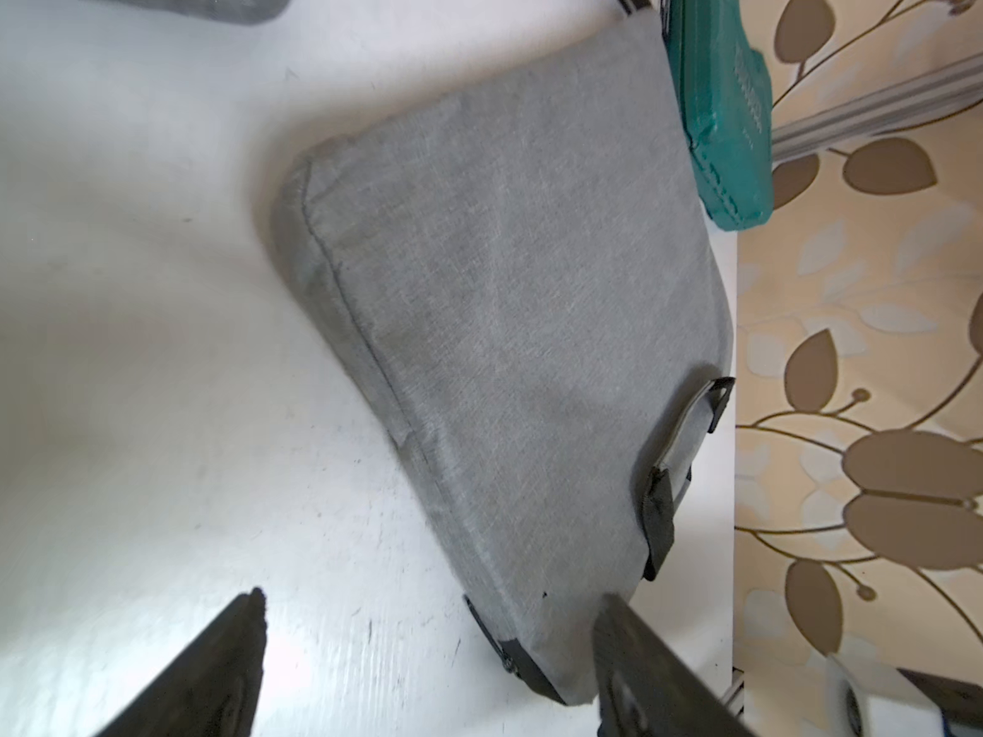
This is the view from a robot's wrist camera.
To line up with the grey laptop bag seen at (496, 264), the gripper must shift right.
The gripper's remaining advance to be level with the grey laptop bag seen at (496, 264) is 0.127 meters.
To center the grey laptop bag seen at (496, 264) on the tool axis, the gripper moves 0.030 meters to the right and 0.045 meters up.
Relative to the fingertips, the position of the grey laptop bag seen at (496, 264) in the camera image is higher.
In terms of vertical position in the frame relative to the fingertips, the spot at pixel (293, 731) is further down.
